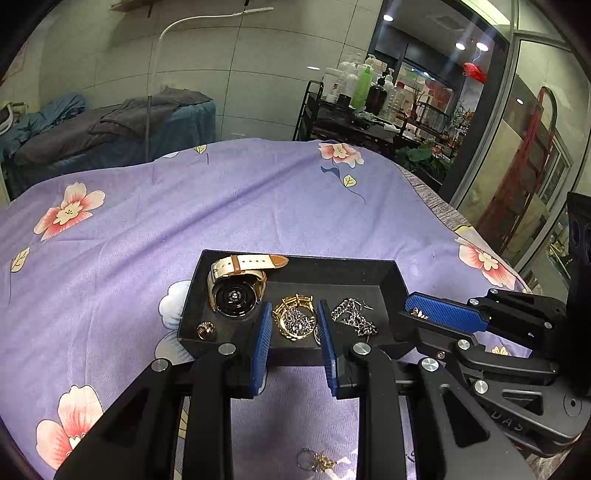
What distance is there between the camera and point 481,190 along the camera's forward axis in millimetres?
1282

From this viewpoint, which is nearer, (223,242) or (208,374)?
(208,374)

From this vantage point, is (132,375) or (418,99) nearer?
(132,375)

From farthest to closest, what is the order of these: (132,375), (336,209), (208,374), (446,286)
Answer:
(336,209) > (446,286) > (132,375) > (208,374)

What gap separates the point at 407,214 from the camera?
1.281 feet

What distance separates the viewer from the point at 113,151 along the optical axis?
0.59 meters

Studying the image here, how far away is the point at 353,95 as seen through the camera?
71.9 cm

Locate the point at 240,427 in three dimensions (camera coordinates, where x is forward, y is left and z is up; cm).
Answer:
(13.1, 4.2, -13.8)

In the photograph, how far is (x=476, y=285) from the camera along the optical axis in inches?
10.25

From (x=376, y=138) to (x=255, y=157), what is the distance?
549 millimetres

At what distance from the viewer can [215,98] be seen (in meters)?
1.08

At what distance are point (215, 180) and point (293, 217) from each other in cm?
14.4

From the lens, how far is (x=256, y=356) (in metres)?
0.07

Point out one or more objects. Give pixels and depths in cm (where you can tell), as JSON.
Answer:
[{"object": "bedspread", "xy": [222, 207], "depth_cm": 29.6}, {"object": "silver chain", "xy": [355, 318]}, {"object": "gold ring", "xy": [205, 329]}, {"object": "dark chain", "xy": [296, 319]}, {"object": "cream strap", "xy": [251, 263], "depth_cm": 18.0}, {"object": "black tray", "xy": [332, 266], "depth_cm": 22.2}]

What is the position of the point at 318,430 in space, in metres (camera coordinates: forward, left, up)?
(0.136, -0.018, -0.144)

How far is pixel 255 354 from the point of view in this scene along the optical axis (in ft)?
0.25

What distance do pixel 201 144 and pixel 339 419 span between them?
1.05 meters

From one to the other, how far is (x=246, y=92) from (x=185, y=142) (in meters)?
0.59
